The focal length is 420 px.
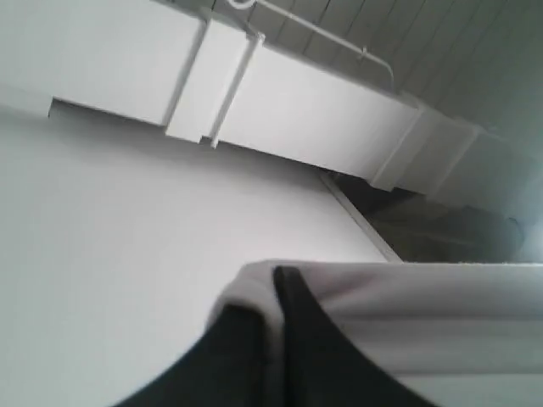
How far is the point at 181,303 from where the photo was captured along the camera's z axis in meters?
0.999

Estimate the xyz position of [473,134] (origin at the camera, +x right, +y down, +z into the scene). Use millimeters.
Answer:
(1023, -253, 2114)

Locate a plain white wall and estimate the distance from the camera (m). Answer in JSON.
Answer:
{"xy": [128, 255], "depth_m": 1.059}

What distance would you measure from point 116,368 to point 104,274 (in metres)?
0.248

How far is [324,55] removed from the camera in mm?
1855

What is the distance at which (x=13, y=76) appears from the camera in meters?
1.361

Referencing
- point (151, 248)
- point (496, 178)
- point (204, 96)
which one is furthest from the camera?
point (496, 178)

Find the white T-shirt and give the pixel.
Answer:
[424, 315]

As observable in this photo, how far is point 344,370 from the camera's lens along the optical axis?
68 mm

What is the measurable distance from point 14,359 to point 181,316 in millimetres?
340

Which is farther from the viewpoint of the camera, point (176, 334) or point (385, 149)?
point (385, 149)

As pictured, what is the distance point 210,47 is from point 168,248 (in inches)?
28.85

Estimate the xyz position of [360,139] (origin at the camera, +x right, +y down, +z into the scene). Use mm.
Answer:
(424, -213, 1962)

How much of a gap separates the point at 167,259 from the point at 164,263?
20mm

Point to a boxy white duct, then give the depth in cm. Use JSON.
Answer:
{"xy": [297, 94], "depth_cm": 171.0}

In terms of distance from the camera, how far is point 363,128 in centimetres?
192.0

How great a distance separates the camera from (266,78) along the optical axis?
1.628 meters

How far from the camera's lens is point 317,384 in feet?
0.210

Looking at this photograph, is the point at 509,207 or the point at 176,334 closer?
the point at 176,334

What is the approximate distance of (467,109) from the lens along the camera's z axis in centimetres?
217.5
